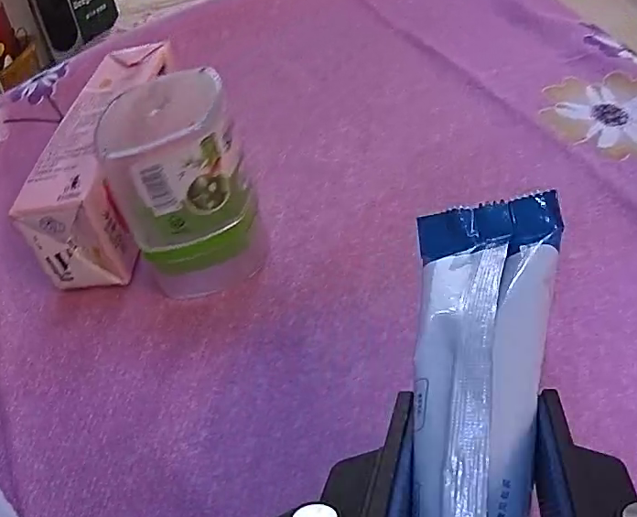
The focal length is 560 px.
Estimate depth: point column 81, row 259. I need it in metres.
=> 0.222 metres.
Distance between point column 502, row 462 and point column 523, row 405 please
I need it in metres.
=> 0.012 metres.
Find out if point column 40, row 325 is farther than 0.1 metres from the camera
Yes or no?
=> Yes.
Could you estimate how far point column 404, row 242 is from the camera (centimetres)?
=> 21.9 centimetres.
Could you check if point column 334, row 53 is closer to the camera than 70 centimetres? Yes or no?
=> Yes.
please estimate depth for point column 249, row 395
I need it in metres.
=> 0.187 metres.
